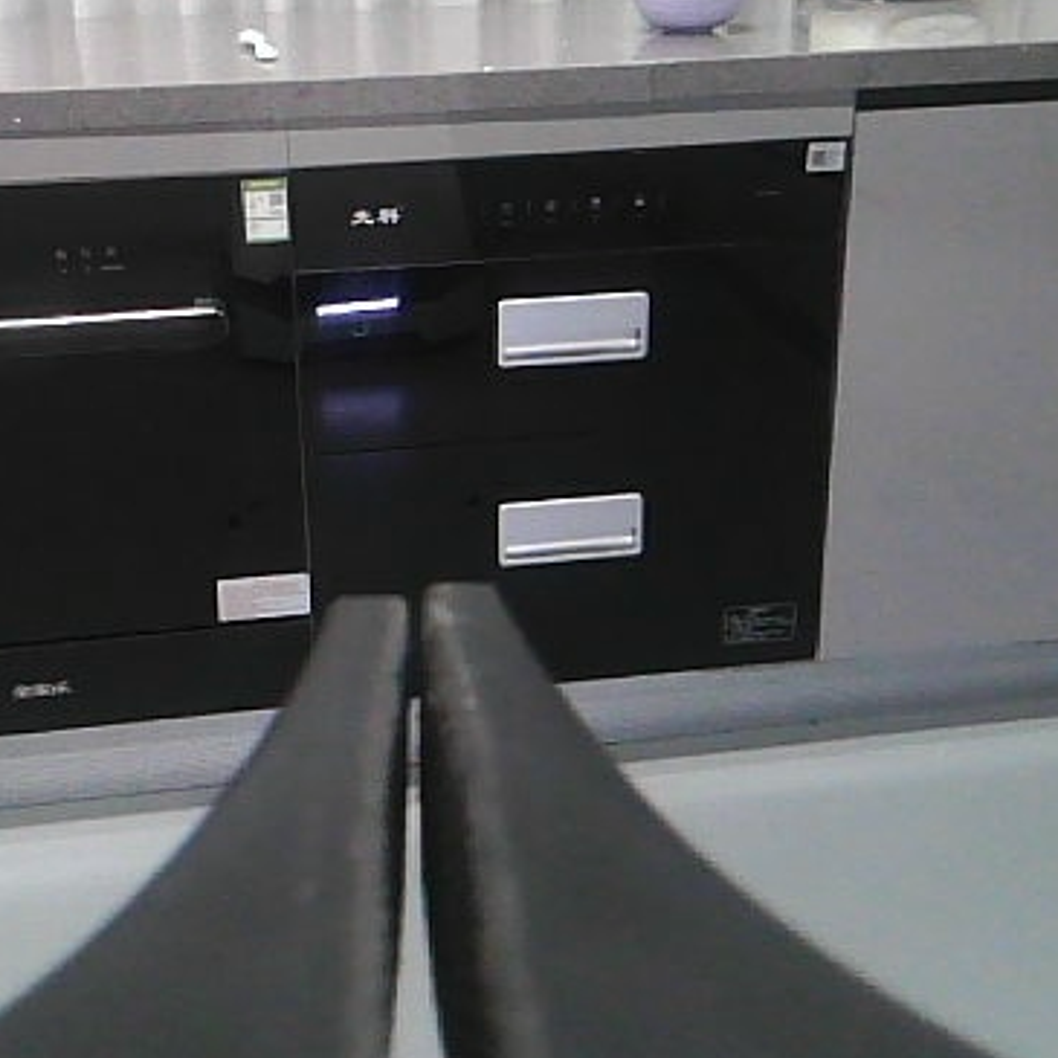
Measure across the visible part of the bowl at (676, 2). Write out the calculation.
Physical span ≈ 11.2 cm
Endpoints: (636, 2), (740, 2)
Span in pixels = 740 − 636 = 104 px
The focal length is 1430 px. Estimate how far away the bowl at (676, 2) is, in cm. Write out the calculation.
Distance = focal length × physical span ÷ span in pixels = 1430 × 11.2 ÷ 104 = 154.0 cm
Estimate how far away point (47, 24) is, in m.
1.844
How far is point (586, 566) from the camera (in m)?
1.606
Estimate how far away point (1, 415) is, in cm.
144.0
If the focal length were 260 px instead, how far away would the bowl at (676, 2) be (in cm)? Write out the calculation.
Distance = focal length × physical span ÷ span in pixels = 260 × 11.2 ÷ 104 = 28.0 cm
